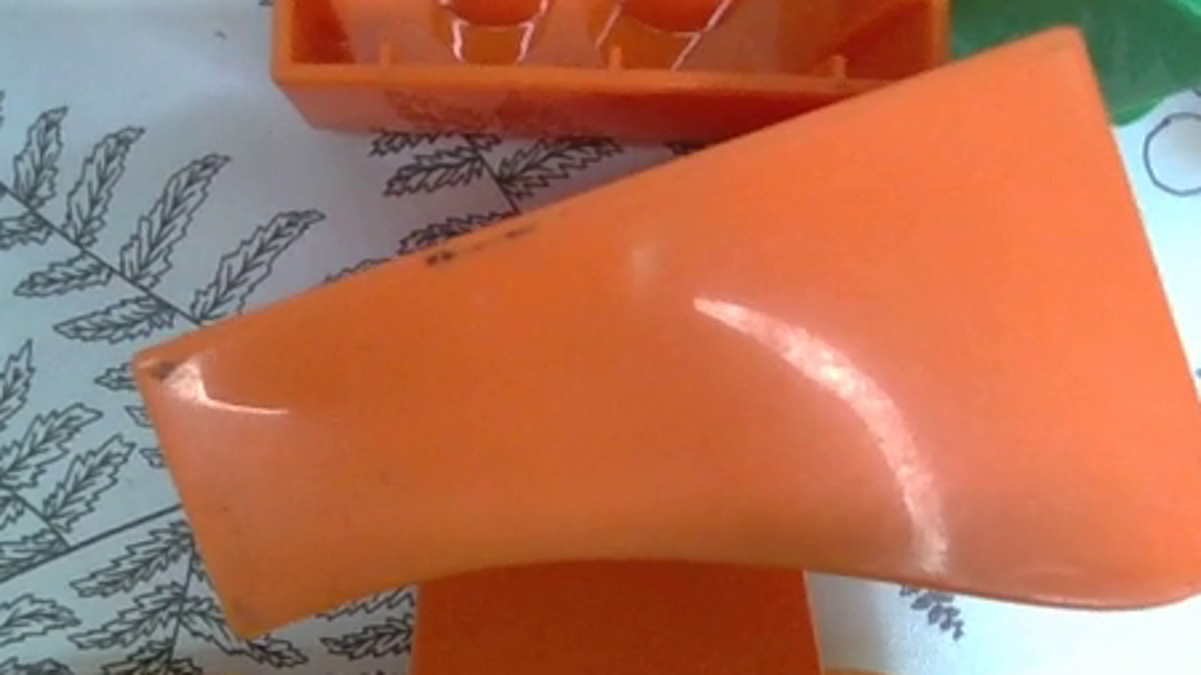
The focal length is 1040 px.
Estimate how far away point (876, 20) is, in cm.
8.1
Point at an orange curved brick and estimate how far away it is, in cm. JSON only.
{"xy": [860, 337], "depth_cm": 5.9}
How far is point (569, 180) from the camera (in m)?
0.096
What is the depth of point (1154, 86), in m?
0.076
